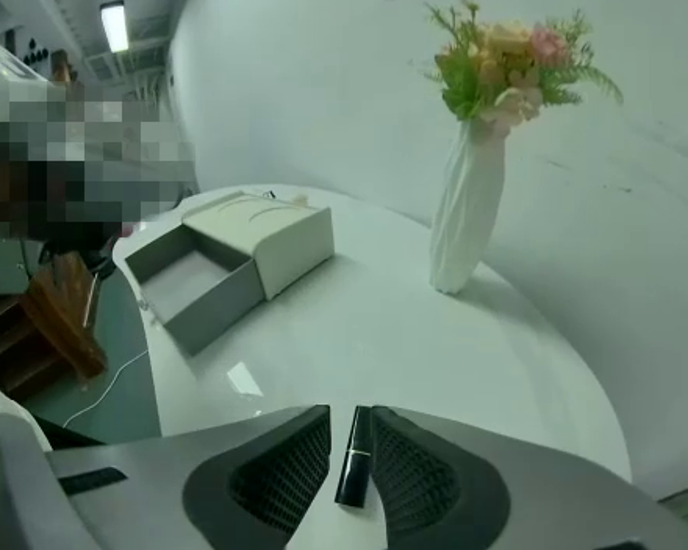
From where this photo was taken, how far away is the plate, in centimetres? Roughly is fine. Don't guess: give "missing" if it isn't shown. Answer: missing
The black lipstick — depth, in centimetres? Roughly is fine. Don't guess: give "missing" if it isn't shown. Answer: About 14 cm.
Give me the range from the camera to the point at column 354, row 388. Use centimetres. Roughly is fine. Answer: About 21 cm.
